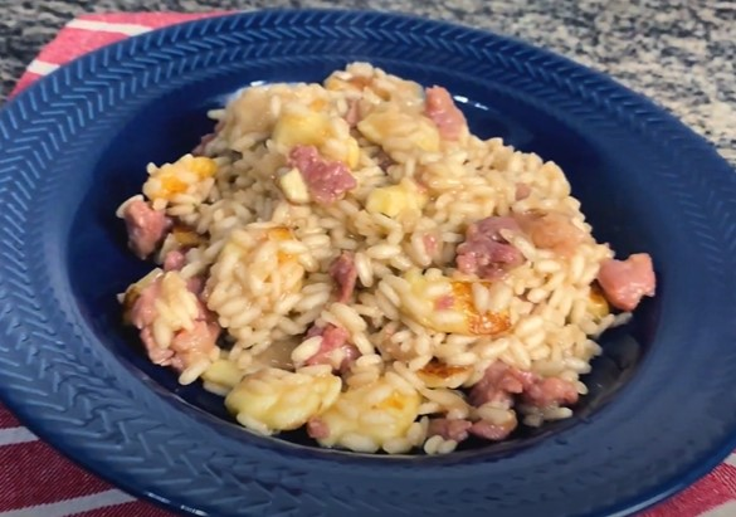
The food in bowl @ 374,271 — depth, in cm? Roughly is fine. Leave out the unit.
54
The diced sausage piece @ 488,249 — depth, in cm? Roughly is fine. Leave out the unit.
54
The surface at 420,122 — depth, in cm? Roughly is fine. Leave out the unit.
58
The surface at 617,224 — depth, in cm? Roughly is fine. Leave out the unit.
60
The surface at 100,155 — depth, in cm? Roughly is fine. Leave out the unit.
58
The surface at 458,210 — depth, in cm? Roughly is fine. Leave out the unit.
56
